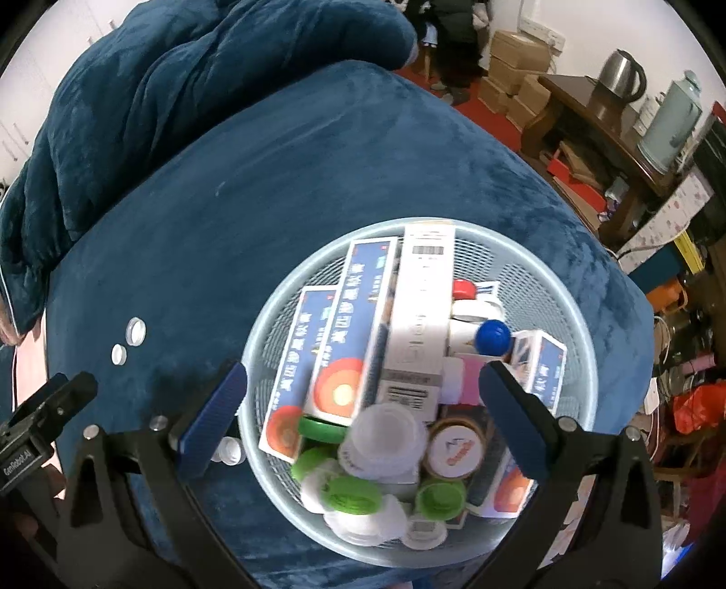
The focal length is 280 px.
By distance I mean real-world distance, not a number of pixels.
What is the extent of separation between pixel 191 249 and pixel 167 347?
0.136 metres

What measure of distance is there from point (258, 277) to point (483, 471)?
27.8cm

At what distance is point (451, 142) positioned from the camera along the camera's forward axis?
1.075 feet

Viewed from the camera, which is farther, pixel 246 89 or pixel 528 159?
pixel 528 159

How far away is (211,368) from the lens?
26.4 centimetres

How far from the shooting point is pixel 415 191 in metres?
0.304

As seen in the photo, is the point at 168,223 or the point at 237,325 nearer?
the point at 237,325

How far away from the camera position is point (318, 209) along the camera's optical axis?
12.43 inches

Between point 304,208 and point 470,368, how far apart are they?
0.258 meters

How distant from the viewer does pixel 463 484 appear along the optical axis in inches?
5.11

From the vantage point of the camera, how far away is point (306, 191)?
330mm

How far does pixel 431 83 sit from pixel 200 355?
160.7cm

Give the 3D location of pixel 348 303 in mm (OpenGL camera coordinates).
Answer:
(-7, -9, -176)

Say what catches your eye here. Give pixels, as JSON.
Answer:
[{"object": "thermos", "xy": [672, 123]}, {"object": "kettle", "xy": [622, 77]}, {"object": "pale blue mesh basket", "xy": [558, 290]}]

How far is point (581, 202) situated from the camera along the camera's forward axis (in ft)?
2.378

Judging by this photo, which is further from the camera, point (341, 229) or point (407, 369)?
point (341, 229)

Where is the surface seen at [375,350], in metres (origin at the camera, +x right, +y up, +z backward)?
(0.010, -0.035, -0.156)

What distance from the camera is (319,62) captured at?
0.448 metres
